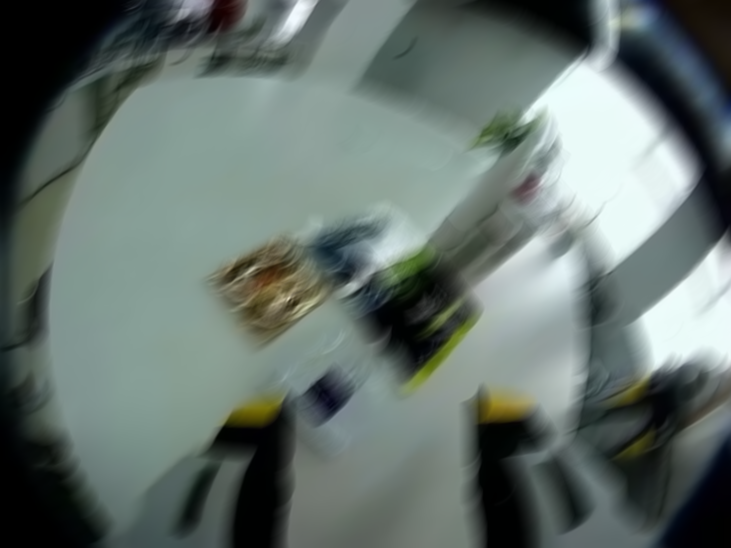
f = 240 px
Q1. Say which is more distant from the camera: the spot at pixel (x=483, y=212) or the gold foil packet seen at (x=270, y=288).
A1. The spot at pixel (x=483, y=212).

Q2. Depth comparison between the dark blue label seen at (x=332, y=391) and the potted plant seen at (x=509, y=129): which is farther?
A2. The potted plant.

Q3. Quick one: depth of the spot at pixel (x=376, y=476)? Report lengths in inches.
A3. 4.3 inches.

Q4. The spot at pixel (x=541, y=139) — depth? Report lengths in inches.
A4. 5.1 inches.

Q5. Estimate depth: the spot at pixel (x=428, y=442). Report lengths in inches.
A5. 5.3 inches.

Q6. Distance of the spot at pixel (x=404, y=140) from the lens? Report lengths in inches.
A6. 18.6 inches.

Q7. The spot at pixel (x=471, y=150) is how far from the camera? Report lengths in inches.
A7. 35.5 inches.

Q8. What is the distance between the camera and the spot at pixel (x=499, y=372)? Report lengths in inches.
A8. 8.1 inches.

